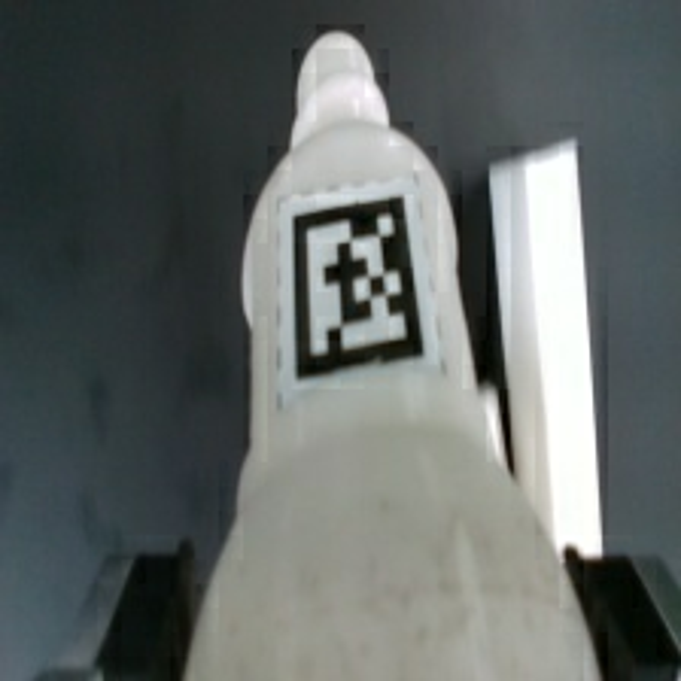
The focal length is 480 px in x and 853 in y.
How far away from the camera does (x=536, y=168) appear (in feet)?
0.575

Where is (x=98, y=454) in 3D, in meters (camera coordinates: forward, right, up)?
(0.188, -0.096, -0.026)

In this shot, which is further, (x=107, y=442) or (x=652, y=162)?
(x=652, y=162)

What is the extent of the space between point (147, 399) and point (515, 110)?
16.5 centimetres

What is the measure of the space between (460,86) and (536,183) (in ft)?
0.141

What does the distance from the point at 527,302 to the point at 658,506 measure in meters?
0.102

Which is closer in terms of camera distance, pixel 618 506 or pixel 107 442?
pixel 107 442

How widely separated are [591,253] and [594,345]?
2.3 cm

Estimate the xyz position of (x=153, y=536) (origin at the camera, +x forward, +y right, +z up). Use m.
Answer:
(0.192, -0.077, -0.045)

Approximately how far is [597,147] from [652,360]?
2.43 inches

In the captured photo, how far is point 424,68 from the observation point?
0.650ft

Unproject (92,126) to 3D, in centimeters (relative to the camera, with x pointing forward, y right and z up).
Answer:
(18.1, -9.5, 4.4)

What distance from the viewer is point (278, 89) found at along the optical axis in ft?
0.624

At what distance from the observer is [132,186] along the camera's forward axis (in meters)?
0.184

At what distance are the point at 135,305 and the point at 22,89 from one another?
2.32 inches

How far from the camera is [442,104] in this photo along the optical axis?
20.0cm

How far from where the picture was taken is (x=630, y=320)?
8.59 inches

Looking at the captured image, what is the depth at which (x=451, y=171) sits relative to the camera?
0.202m

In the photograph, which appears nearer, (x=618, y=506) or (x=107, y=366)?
(x=107, y=366)

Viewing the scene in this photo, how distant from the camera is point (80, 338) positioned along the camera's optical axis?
0.184 m

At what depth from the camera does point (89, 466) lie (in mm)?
187
